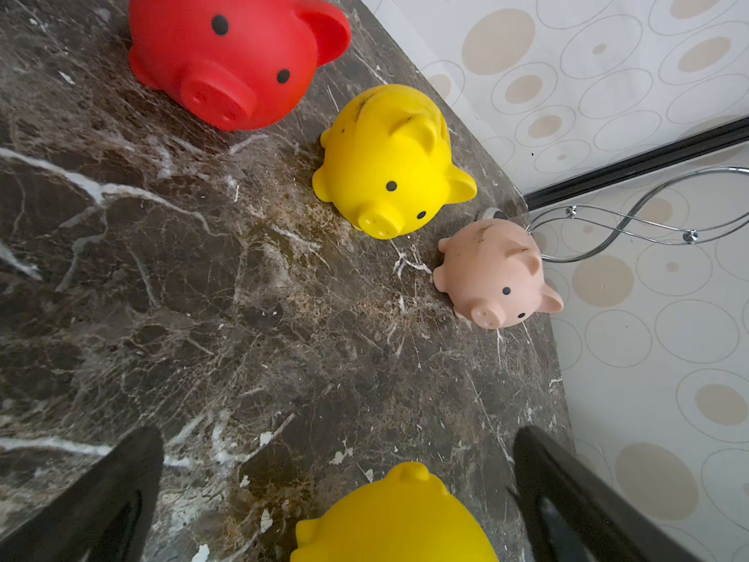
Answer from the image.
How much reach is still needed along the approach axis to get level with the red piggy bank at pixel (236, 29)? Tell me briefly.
12.3 centimetres forward.
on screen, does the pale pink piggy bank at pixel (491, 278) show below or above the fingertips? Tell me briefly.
The pale pink piggy bank at pixel (491, 278) appears above the fingertips in the image.
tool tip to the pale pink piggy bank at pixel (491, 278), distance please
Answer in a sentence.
That's about 30.2 centimetres.
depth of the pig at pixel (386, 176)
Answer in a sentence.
I'd estimate 24.4 centimetres.
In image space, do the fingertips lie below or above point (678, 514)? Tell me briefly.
In the image, the fingertips are above point (678, 514).
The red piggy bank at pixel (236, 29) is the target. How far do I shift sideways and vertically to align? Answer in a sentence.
Translate 4.5 centimetres to the left and 9.8 centimetres up.
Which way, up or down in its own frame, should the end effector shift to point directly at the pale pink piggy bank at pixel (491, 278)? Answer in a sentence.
To aim directly at the pale pink piggy bank at pixel (491, 278), the end effector must shift, in its own frame, down.
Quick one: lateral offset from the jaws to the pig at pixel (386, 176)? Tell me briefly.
About 3.6 centimetres to the right, I think.
